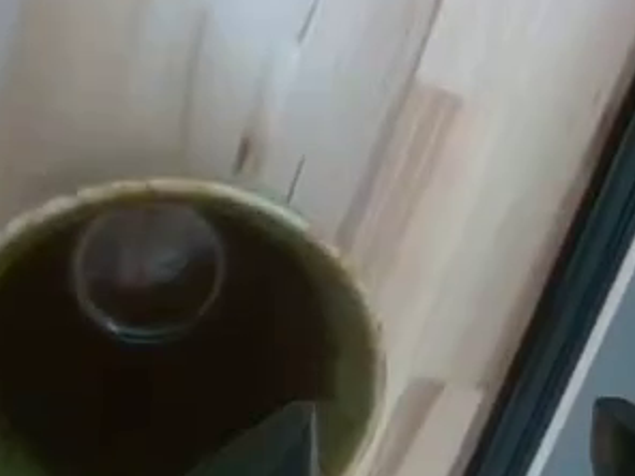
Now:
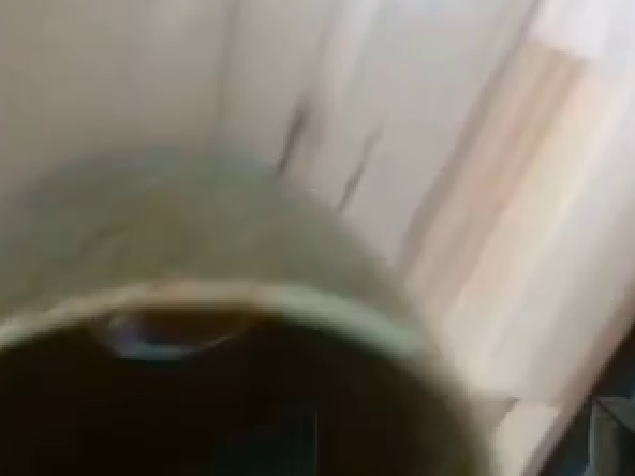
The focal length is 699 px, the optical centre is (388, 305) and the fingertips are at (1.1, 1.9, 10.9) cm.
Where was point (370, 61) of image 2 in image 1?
[296, 101]
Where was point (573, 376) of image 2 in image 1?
[491, 358]
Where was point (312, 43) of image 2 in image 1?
[251, 90]
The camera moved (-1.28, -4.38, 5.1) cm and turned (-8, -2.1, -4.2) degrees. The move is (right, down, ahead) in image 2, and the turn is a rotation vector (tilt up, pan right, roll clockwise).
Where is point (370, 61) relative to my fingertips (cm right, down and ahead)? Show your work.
Same point in image 1: (296, 101)
Lens distortion: small
Corrected for the turn = (296, 101) rotated by (8, 2.1, 4.2) degrees = (337, -15)
Disparity in y = -15 - 61 = -76 px
Pixels from centre = -15 - 305 = -320 px
Depth = (focal length * move down - pixels from centre * move ahead) / disparity = (699 * (-4.38) - (-320) * 5.1) / (-76) = (-3061.62 - (-1632)) / (-76) = -1429.62 / (-76) = 18.8 cm
Right of the camera = (x - centre x) * depth / focal length = (370 - 388) * 18.8 / 699 = -0.5 cm
Down from the camera = (y - centre y) * depth / focal length = (61 - 305) * 18.8 / 699 = -6.6 cm
From the fingertips = (right, down, depth) - fingertips = (-0.5, -6.6, 18.8) - (1.1, 1.9, 10.9) = (-1.6, -8.5, 7.9) cm
Is that point where the fingertips would close? no
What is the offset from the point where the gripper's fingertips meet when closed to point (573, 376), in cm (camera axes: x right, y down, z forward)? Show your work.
Same point in image 1: (491, 358)
Lens distortion: small
Corrected for the turn = (491, 358) rotated by (8, 2.1, 4.2) degrees = (517, 269)
Disparity in y = 269 - 376 = -107 px
Pixels from centre = 269 - 305 = -36 px
Depth = (focal length * move down - pixels from centre * move ahead) / disparity = (699 * (-4.38) - (-36) * 5.1) / (-107) = (-3061.62 - (-183.6)) / (-107) = -2878.02 / (-107) = 26.9 cm
Right of the camera = (x - centre x) * depth / focal length = (573 - 388) * 26.9 / 699 = 7.1 cm
Down from the camera = (y - centre y) * depth / focal length = (376 - 305) * 26.9 / 699 = 2.7 cm
From the fingertips = (right, down, depth) - fingertips = (7.1, 2.7, 26.9) - (1.1, 1.9, 10.9) = (6.0, 0.8, 16.0) cm
Is that point where the fingertips would close? no
